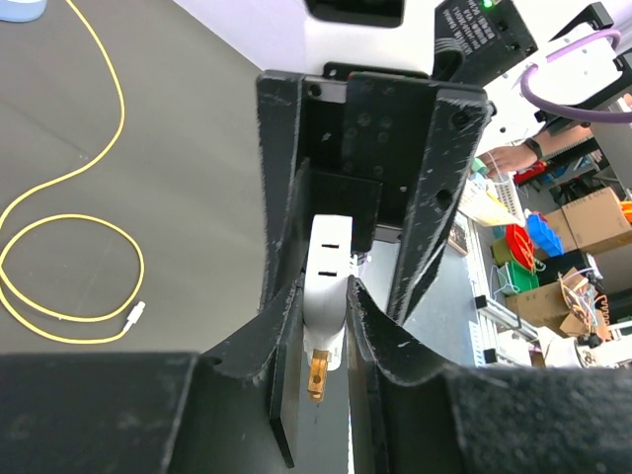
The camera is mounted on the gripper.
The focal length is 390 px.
> Depth reading at the point at (x=11, y=255)?
12.7 inches or so.
> Give me the range from the camera to the point at (x=222, y=200).
It's about 19.8 inches away.
> Give me the depth of the point at (x=268, y=313).
That's 4.2 inches.
> Find the depth of the point at (x=498, y=205).
Around 41.2 inches.
